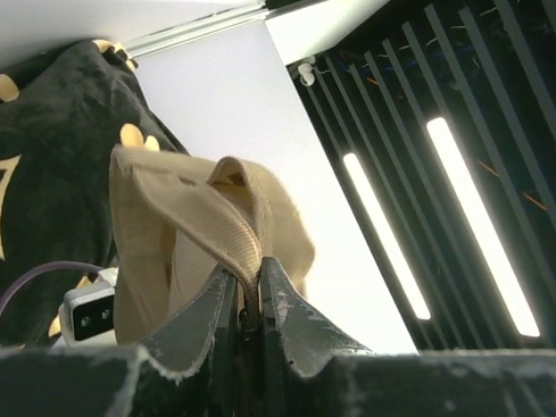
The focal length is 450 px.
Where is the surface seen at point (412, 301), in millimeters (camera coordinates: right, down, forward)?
(861, 601, 2910)

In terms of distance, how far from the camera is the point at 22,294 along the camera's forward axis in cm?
59.7

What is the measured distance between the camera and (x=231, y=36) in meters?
0.97

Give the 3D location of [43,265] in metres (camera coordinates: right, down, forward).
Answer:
(-0.329, 0.080, 0.604)

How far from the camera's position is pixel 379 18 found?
7.070ft

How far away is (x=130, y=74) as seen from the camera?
0.75 meters

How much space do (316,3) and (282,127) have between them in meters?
0.68

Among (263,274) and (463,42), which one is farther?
(463,42)

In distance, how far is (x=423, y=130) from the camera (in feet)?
7.38

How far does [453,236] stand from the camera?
2.38 m

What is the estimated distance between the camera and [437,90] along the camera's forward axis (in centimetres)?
205.0

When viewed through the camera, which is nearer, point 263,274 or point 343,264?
point 263,274

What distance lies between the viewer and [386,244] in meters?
2.81

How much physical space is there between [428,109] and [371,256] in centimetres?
136.7

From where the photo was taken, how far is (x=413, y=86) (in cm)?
219.5

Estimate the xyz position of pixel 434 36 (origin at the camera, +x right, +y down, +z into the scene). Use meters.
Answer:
(0.690, -0.758, 1.977)

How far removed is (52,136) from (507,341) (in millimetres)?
2587

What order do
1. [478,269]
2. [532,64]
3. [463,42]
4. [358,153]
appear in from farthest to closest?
[358,153] > [478,269] > [463,42] > [532,64]

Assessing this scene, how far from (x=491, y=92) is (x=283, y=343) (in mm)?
2139

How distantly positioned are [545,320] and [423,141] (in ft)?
3.41

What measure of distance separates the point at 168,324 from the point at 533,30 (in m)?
1.97

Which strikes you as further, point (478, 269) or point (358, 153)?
point (358, 153)

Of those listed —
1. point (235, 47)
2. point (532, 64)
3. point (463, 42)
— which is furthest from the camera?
point (463, 42)
